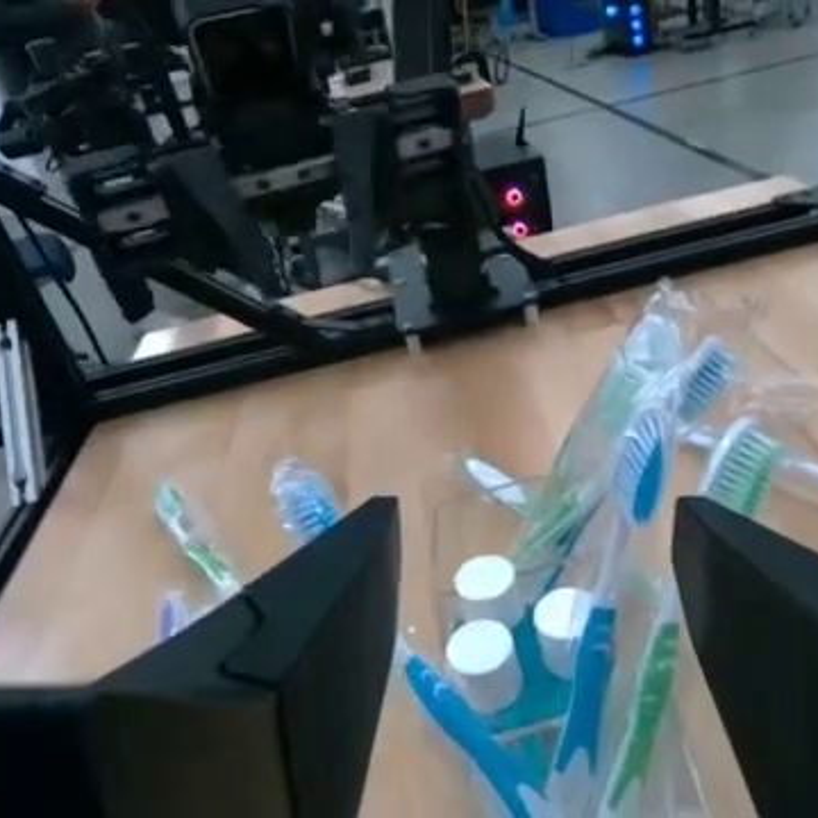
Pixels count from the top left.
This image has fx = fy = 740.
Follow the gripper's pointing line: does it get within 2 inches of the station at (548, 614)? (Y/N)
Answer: N
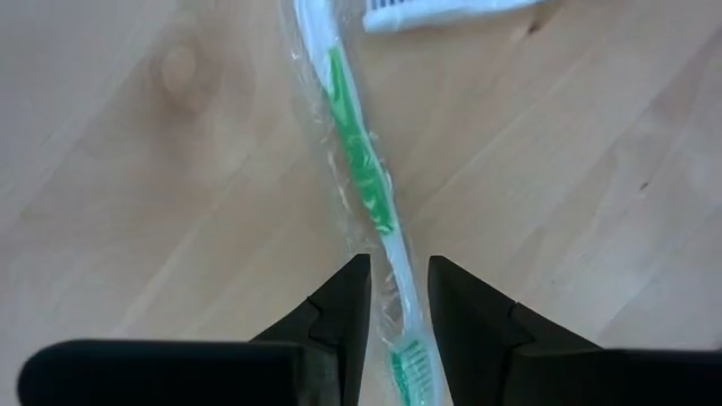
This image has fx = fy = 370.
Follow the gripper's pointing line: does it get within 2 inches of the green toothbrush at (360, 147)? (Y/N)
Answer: Y
